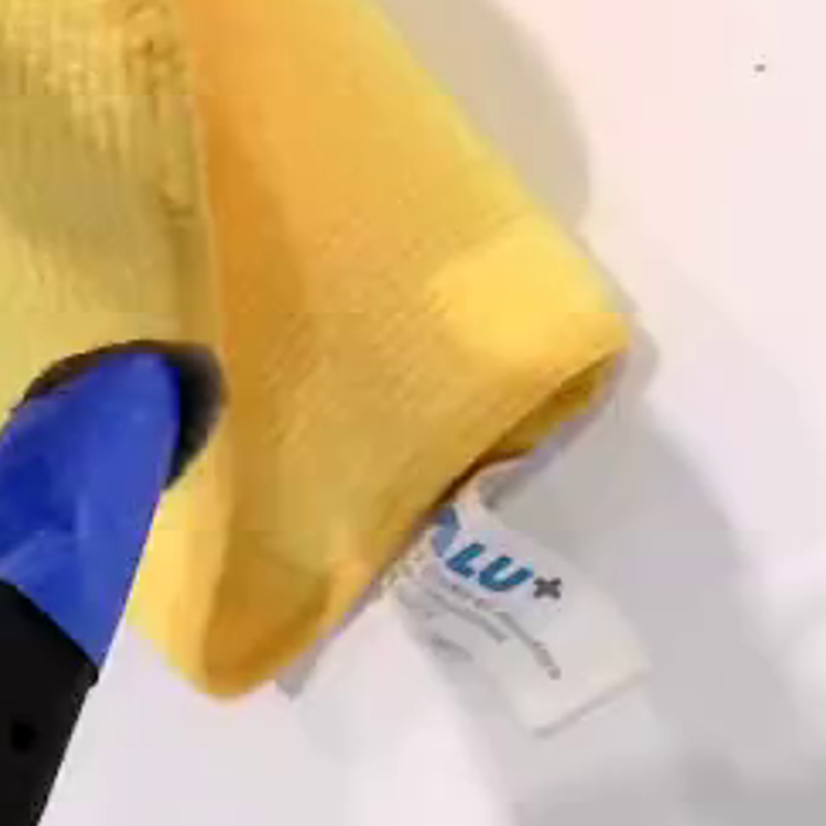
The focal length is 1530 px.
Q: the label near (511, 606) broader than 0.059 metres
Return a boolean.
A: False
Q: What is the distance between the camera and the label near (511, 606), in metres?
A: 0.190 metres
